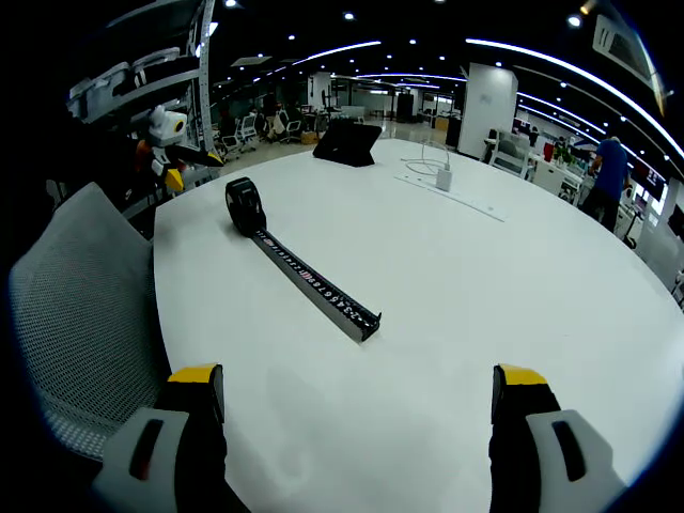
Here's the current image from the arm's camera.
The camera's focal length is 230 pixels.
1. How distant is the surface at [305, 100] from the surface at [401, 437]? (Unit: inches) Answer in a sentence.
The segment joining the surface at [401, 437] and the surface at [305, 100] has a length of 280.5 inches.
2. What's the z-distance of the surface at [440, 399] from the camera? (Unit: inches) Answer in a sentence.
The camera is separated from the surface at [440, 399] by 6.3 inches.
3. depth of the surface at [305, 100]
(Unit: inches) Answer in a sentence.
In this image, the depth of the surface at [305, 100] is roughly 206.0 inches.
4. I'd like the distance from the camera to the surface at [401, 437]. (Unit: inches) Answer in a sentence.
The surface at [401, 437] lies at roughly 5.4 inches from the camera.
